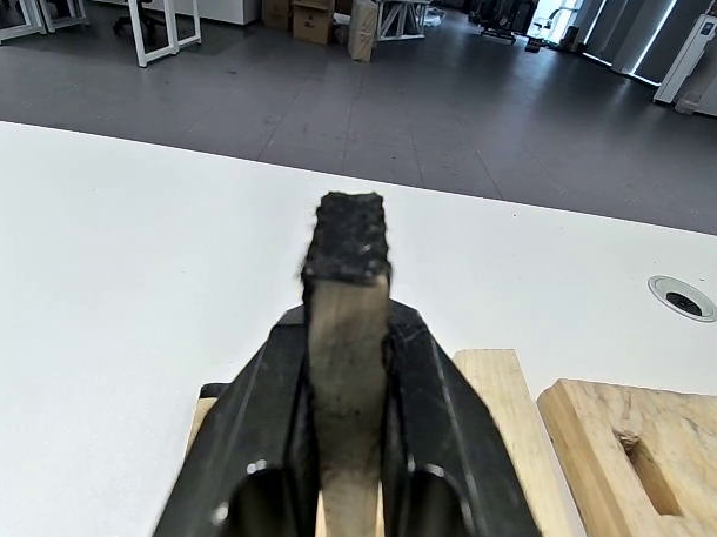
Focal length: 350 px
Query: Estimate the distance from the camera to the surface at 73,377.
1: 5.0 inches 2: 3.3 inches 3: 7.4 inches
Result: 3
Query: Guess how far the surface at 26,283 is from the lens.
1: 4.9 inches 2: 9.2 inches
Result: 2
Query: Checking: how far is the surface at 695,529 from my camera right now?
1: 9.8 inches 2: 5.5 inches
Result: 2
Query: distance camera the surface at 22,467
1: 6.0 inches 2: 16.3 inches 3: 9.9 inches 4: 26.7 inches
Result: 1
Query: Please tell me the depth of the surface at 707,455 as seen from the camera.
1: 9.5 inches 2: 13.5 inches 3: 6.7 inches
Result: 3
Query: Any idea how far the surface at 699,495 is from the surface at 22,467?
1: 37.2 inches 2: 25.6 inches 3: 17.6 inches 4: 12.1 inches
Result: 4
